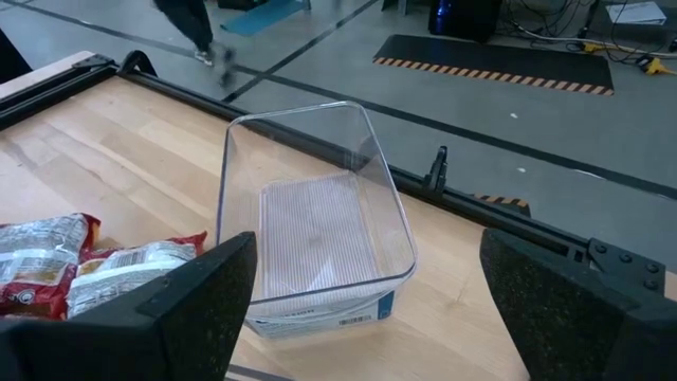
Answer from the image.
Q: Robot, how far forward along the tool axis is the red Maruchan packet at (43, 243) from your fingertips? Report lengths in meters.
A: Roughly 0.22 meters.
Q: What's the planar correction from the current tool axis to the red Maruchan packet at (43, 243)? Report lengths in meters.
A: Shift 0.32 meters left and 0.12 meters down.
